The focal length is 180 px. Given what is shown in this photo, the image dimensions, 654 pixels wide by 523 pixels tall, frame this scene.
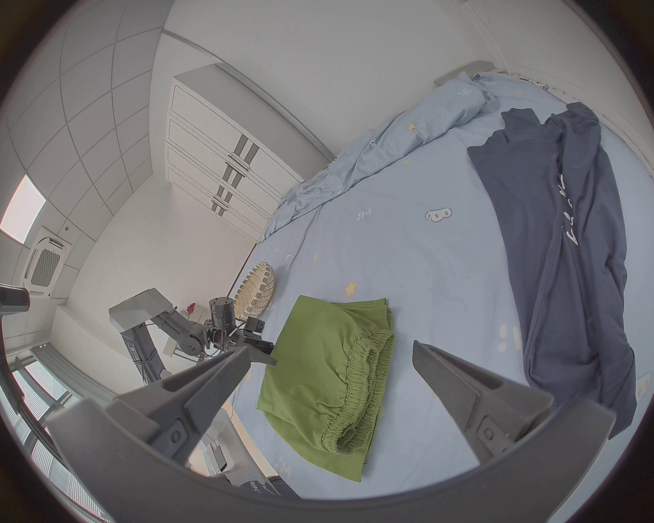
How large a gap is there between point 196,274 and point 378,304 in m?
3.551

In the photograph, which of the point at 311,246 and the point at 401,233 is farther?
the point at 311,246

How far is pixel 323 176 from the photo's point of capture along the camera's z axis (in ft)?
3.135

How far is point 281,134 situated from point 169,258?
294.2 centimetres

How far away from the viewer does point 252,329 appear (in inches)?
14.33

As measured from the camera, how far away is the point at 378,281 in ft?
1.084

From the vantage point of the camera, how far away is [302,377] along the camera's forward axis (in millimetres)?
257

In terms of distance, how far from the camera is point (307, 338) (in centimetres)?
29.8

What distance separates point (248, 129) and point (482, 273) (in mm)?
1636

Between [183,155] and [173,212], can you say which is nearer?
[183,155]

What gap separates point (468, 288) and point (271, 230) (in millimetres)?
1218

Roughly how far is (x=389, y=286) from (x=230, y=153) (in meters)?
1.744

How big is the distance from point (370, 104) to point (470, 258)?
1569 millimetres

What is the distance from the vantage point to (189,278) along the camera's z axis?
2756mm

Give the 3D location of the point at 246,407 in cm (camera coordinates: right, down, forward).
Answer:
(-22.8, 41.0, 38.9)

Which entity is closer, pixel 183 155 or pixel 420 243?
pixel 420 243

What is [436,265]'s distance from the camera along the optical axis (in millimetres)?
258

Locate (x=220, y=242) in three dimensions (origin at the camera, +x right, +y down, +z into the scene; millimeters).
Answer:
(-1914, -363, 2910)

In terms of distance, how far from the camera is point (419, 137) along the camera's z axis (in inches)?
17.93

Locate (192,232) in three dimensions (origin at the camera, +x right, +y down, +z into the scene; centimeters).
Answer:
(-241.3, -55.1, 269.0)

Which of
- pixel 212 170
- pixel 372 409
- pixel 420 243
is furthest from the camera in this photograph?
pixel 212 170

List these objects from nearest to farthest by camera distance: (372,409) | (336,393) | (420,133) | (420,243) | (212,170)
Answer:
(372,409), (336,393), (420,243), (420,133), (212,170)

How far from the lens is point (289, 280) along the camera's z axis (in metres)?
0.616
